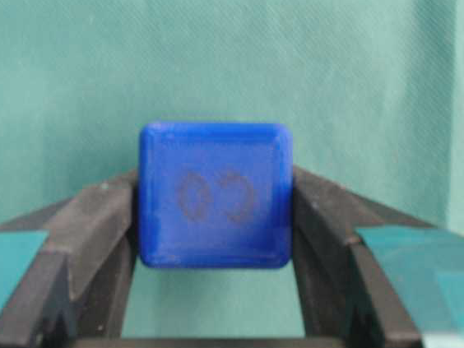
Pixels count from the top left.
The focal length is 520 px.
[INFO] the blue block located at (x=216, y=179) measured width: 3.9 centimetres.
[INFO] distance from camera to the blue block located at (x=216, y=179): 13.4 centimetres.
